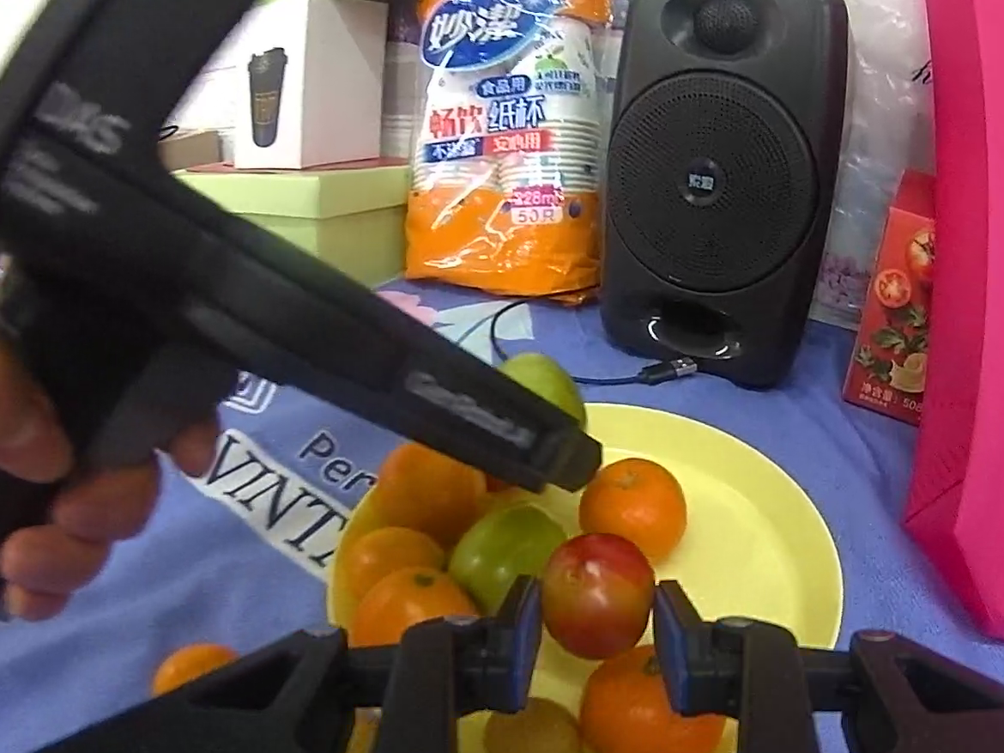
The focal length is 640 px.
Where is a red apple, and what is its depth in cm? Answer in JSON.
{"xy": [598, 593], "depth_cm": 12.9}
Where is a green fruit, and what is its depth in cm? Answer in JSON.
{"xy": [506, 553], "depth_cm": 19.8}
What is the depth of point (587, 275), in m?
0.422
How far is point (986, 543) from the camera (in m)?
0.188
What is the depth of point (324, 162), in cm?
45.4
